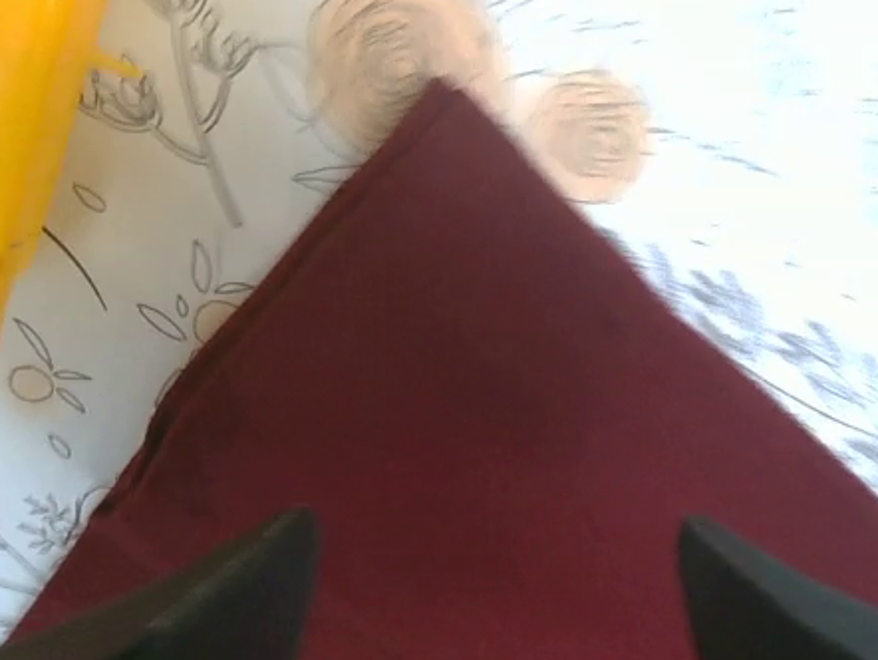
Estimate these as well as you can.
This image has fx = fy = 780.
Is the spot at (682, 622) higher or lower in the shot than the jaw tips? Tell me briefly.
The spot at (682, 622) is lower in the shot.

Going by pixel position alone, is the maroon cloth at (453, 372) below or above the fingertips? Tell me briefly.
The maroon cloth at (453, 372) appears above the fingertips in the picture.

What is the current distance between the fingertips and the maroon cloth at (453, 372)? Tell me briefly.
It's 41 millimeters.

